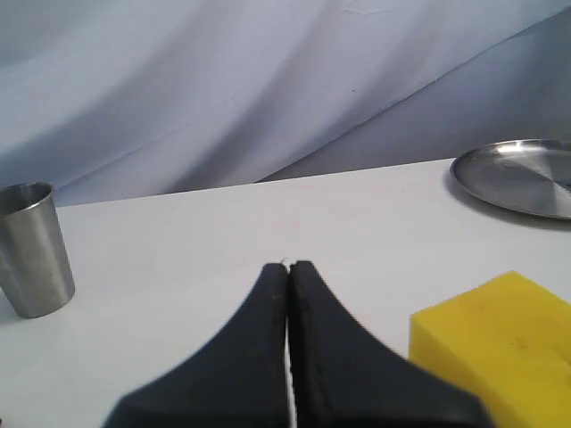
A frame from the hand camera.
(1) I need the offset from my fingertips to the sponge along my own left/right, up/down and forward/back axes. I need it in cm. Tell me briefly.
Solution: The move is 10.9 centimetres to the right, 7.9 centimetres down and 8.5 centimetres forward.
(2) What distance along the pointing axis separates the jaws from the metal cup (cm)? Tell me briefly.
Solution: 27.4 centimetres in the pointing direction.
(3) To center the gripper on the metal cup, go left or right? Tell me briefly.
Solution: Left, that's it.
